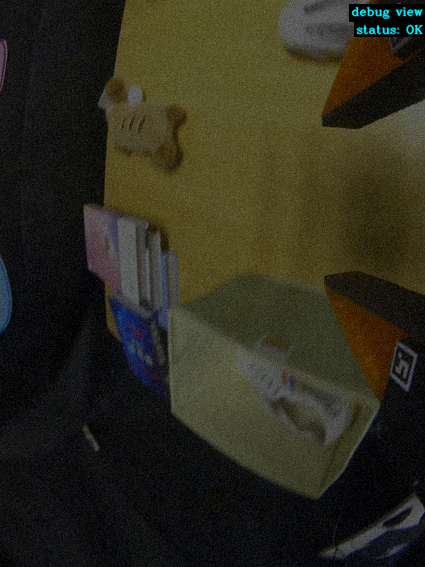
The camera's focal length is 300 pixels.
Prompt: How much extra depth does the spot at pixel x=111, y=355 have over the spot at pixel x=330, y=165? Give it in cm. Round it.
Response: Approximately 71 centimetres.

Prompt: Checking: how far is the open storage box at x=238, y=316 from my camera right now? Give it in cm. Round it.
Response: Maybe 35 centimetres.

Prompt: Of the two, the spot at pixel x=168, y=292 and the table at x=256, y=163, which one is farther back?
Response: My answer is the spot at pixel x=168, y=292.

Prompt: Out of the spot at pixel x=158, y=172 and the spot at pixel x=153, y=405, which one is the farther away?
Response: The spot at pixel x=153, y=405, I'd say.

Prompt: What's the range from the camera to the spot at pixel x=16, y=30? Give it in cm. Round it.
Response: Approximately 33 centimetres.

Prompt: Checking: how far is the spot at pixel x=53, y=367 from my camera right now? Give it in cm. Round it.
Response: The depth is 84 centimetres.

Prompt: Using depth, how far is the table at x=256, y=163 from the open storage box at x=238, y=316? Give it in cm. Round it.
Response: Roughly 21 centimetres.

